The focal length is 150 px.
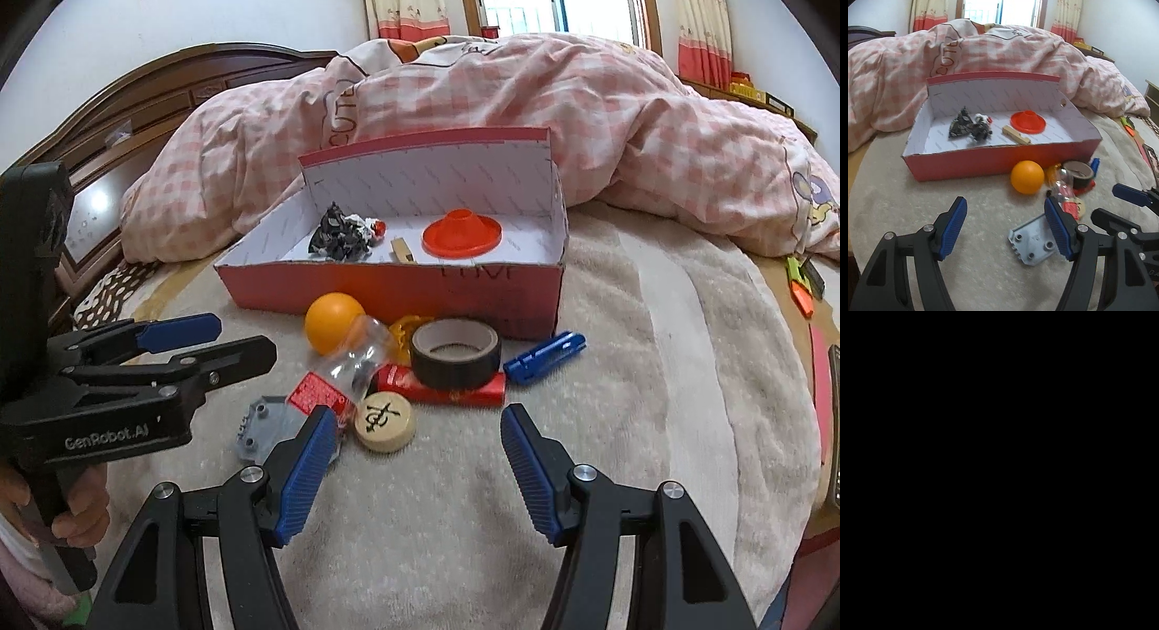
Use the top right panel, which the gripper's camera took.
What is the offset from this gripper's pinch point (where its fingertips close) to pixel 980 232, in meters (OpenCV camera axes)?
(-0.026, 0.042, 0.010)

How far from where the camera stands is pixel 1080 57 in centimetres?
30.6

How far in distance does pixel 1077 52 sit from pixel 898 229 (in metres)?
0.531

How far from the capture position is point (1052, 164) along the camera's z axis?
20.0 cm

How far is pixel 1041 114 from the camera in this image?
314mm

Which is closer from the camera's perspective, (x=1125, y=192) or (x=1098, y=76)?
(x=1125, y=192)

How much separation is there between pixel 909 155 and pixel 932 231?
0.108 meters

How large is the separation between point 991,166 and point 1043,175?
0.208ft

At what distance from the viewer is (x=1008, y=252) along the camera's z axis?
0.125 metres

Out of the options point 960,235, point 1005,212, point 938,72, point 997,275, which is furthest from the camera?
point 938,72

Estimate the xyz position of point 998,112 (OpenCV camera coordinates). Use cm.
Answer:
(-1.1, -9.3, 30.6)

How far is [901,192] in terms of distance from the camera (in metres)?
0.157

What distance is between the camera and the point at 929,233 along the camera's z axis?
0.216 ft

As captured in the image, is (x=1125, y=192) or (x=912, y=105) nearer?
(x=1125, y=192)

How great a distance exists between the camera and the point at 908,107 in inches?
9.25

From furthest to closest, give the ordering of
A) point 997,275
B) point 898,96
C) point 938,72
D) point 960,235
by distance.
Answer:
point 938,72 → point 898,96 → point 960,235 → point 997,275

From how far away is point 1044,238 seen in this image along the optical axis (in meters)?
0.132

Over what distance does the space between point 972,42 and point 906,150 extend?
24.5cm

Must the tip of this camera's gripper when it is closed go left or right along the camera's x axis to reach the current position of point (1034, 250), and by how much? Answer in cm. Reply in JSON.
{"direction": "right", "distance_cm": 3.0}

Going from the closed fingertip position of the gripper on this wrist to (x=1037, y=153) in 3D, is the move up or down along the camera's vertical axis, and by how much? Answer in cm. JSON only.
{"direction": "up", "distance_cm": 4.1}

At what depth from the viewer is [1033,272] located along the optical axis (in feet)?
0.358

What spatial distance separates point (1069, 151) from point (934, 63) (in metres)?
0.310

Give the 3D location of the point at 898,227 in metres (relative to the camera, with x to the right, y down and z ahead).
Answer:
(-0.124, 0.083, 0.125)

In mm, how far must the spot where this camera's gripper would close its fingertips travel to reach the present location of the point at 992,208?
40

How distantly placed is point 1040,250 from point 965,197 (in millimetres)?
105

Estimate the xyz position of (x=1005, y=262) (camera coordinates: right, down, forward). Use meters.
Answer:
(0.002, 0.106, 0.117)
